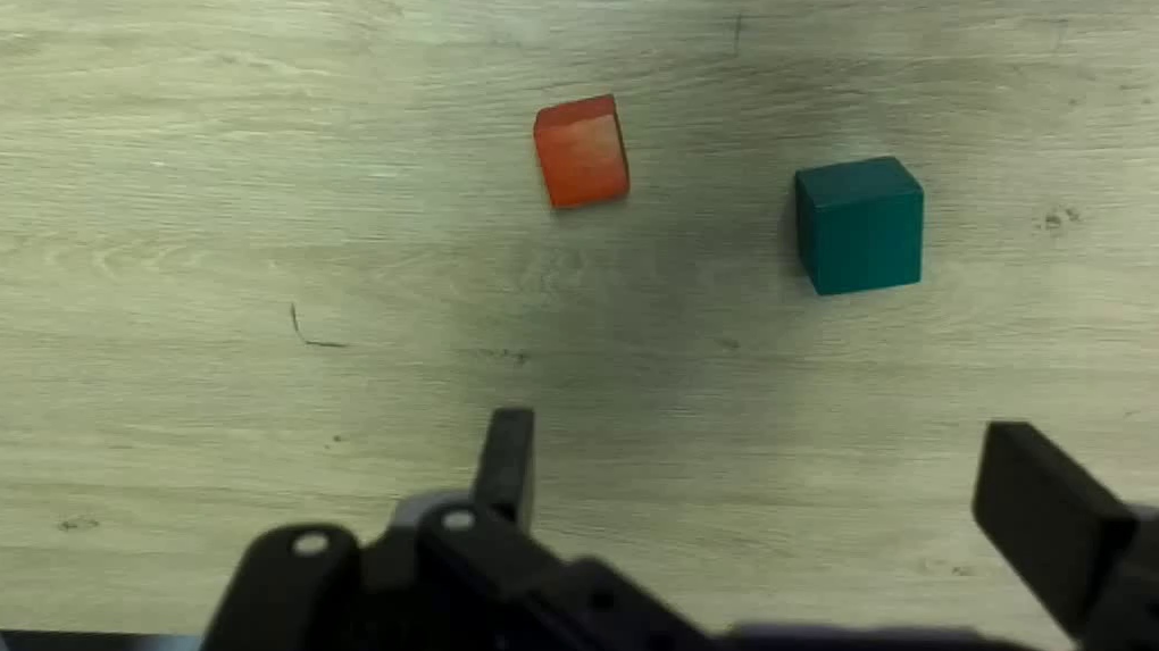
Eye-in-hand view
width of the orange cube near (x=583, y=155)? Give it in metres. Somewhere near 0.042 metres.
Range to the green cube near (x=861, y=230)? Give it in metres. I'd estimate 0.389 metres.
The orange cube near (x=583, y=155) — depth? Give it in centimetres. Looks like 40.3 centimetres.
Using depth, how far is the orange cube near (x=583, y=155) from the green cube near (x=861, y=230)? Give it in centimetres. I get 13.6 centimetres.
